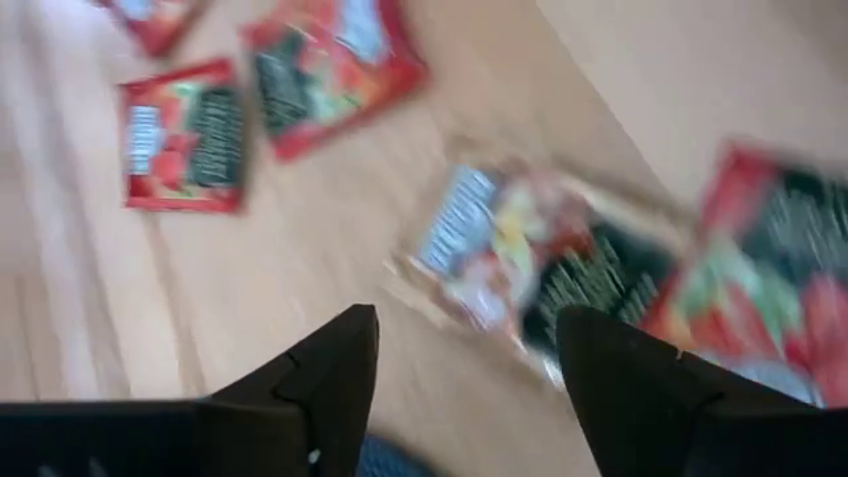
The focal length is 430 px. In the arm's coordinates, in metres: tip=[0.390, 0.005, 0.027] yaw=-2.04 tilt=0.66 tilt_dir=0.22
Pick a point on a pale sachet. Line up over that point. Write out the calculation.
Pale sachet: pixel (530, 270)
Where the gripper would land: (497, 311)
Error right in the picture ≈ 0.010 m
Error up in the picture ≈ 0.012 m
Picture right, in the arm's axes = (cos(yaw), sin(yaw)) = (cos(-2.04), sin(-2.04)) = (-0.452, -0.892)
Picture up, in the arm's axes = (-sin(yaw), cos(yaw)) = (0.892, -0.452)
Move = error right × picture right + error up × picture up = 0.010 × (-0.452, -0.892) + 0.012 × (0.892, -0.452) = (0.006, -0.014) m
Target = tip + move = (0.390, 0.005) + (0.006, -0.014) = (0.396, -0.009) m
Distance to move = √(0.006² + (-0.014)²) = 0.015 m
Lined up before moving (within 0.02 m)? 0.015 < 0.02, so yes
